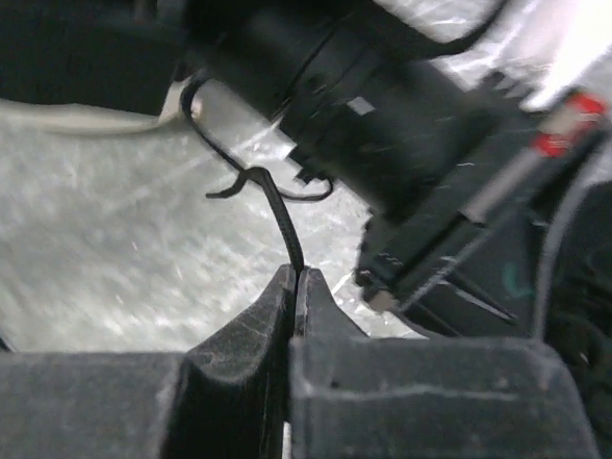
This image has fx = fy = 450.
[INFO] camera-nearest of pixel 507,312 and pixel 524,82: pixel 524,82
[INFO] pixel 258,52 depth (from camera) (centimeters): 14.3
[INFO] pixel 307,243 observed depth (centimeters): 35.2
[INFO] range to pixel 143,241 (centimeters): 37.3
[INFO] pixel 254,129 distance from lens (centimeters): 39.8
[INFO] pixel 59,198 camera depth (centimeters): 40.2
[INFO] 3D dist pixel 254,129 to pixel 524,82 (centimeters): 28.1
